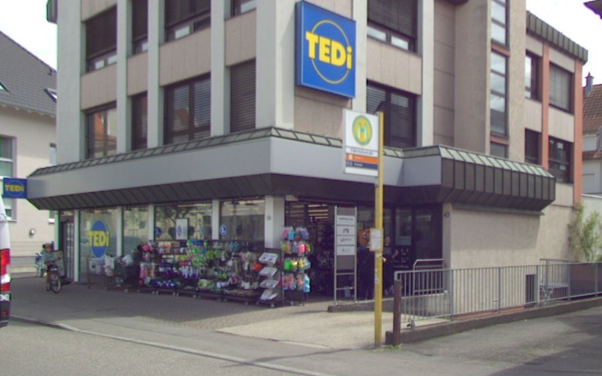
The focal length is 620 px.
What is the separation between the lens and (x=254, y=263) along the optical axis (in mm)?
14878

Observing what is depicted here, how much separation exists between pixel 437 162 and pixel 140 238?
9.51 m

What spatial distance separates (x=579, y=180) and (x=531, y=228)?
366 inches

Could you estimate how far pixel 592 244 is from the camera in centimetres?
2615

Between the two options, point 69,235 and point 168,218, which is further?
point 69,235

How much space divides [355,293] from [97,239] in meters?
10.5

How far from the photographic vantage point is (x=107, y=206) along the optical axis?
19633 mm

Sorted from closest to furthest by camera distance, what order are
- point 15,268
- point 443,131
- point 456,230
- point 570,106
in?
point 15,268 → point 456,230 → point 443,131 → point 570,106

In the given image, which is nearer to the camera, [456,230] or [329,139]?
[329,139]

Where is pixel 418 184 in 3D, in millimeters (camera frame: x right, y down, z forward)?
(3133, -92, 16339)

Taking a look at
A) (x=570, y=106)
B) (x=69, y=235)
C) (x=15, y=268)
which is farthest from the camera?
(x=570, y=106)

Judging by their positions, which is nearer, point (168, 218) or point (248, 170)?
point (248, 170)

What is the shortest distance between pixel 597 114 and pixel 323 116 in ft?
106

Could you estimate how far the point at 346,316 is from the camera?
13.2m

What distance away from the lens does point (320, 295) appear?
1752 cm

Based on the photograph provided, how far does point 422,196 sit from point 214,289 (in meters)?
5.90

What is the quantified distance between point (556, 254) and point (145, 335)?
65.7 ft

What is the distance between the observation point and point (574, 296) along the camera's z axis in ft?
46.7

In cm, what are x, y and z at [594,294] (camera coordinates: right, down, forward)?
(749, 261, 1523)

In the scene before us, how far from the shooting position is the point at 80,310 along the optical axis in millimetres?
15563

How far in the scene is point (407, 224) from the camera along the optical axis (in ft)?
65.2

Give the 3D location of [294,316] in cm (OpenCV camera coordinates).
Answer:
(-13, 267, 1326)

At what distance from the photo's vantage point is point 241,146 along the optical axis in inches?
563
